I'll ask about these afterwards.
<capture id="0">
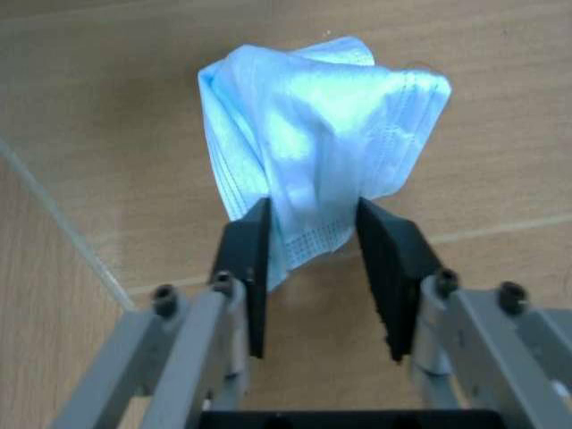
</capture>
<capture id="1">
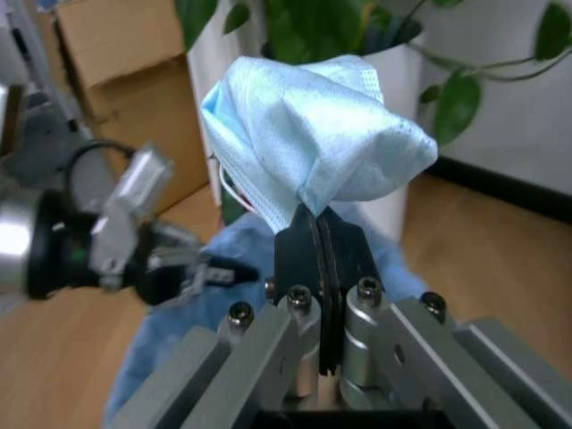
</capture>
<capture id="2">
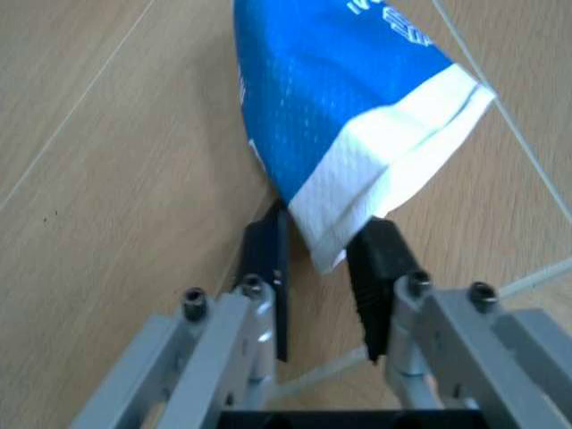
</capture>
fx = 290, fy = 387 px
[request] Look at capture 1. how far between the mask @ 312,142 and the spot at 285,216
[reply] 35 millimetres
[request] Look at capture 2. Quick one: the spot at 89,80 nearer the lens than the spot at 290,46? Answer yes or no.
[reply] No
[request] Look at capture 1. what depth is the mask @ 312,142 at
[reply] 122 millimetres
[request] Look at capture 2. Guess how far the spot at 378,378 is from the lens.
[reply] 126 millimetres
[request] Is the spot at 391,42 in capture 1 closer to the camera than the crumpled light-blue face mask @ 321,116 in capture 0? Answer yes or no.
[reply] No
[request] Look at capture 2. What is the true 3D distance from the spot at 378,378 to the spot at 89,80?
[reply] 216 millimetres
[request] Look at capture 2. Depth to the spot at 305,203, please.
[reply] 124 millimetres
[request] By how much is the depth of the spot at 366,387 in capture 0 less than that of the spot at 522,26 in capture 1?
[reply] 549 millimetres
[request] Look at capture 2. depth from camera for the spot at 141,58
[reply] 189 millimetres
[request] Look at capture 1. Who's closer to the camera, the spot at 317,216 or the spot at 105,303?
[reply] The spot at 317,216
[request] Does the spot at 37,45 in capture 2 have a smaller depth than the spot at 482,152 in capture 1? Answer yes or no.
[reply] Yes
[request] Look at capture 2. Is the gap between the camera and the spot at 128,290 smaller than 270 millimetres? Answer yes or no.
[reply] Yes
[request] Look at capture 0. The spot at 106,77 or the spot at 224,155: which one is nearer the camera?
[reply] The spot at 224,155
